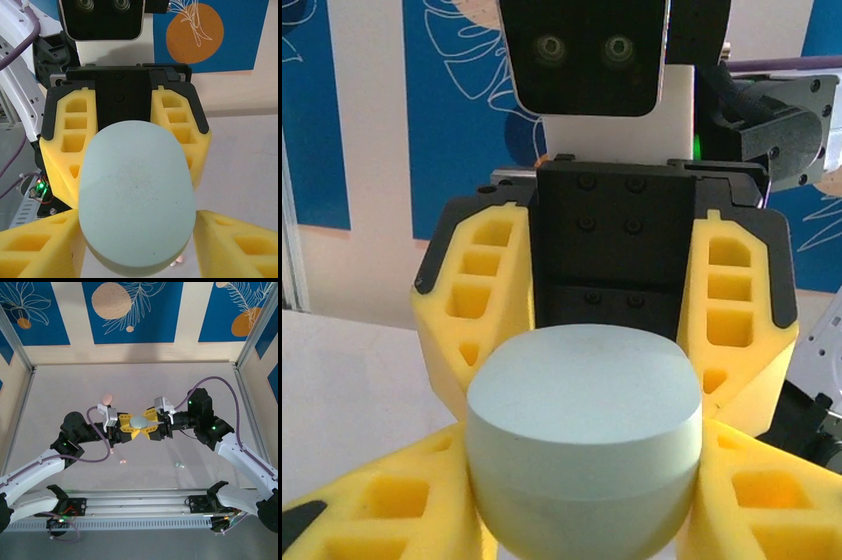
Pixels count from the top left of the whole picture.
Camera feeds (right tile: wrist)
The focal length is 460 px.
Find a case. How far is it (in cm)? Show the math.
Position in the image: (585, 408)
Edge pixels: (466, 442), (701, 442)
Span in pixels = 701 - 466 = 235 px
Real span ≈ 3.7 cm
Distance = focal length × real span / span in pixels = 460 × 3.7 / 235 = 7.2 cm
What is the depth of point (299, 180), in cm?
74.8
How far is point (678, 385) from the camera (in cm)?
7.6
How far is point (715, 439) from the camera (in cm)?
7.8
